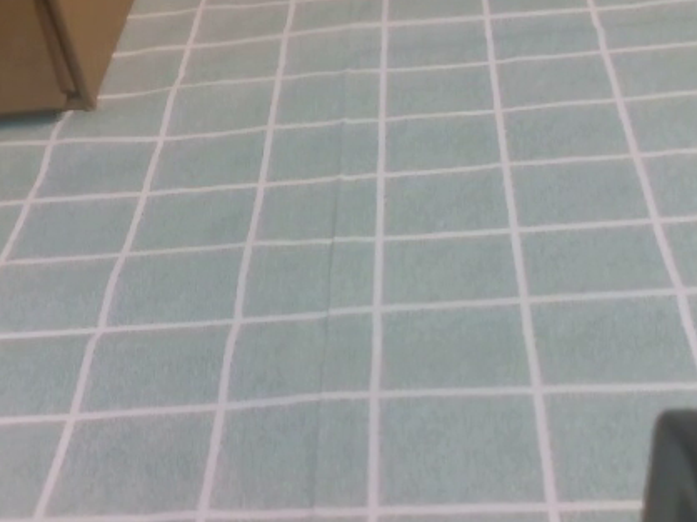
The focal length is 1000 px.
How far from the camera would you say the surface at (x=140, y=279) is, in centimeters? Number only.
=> 36.0
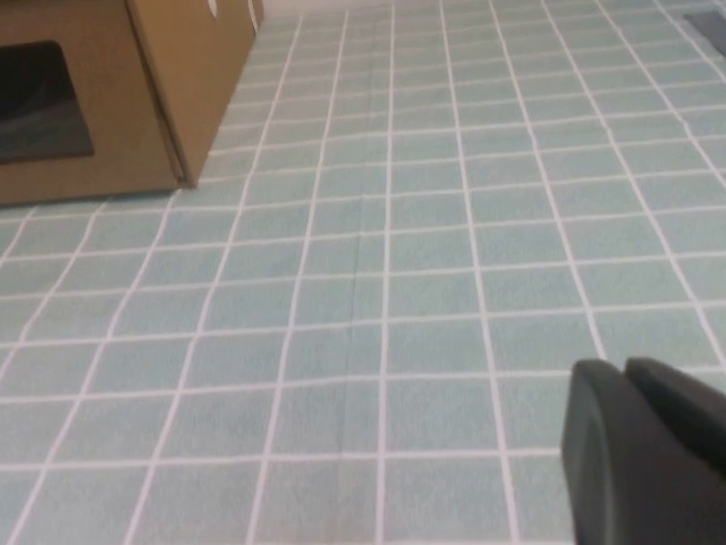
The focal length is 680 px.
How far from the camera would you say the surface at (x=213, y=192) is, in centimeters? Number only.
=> 45.7
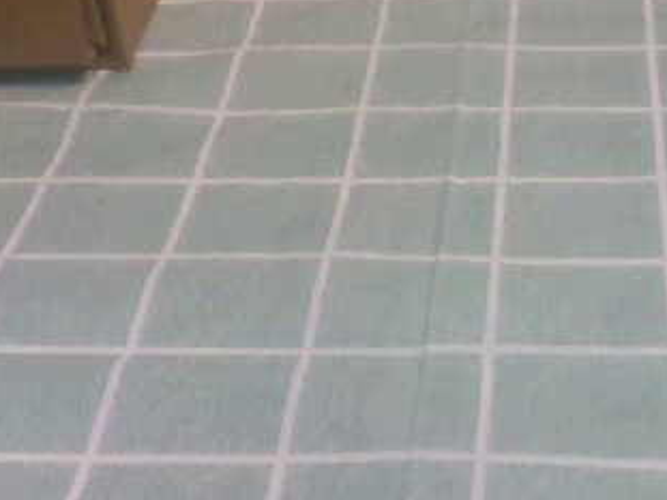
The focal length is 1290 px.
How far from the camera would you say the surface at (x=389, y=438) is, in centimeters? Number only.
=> 30.8
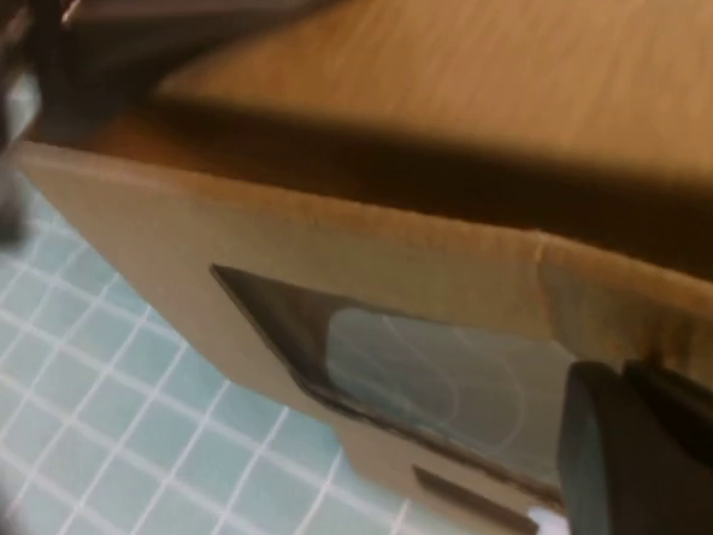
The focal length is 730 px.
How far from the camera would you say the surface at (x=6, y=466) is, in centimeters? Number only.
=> 37.8
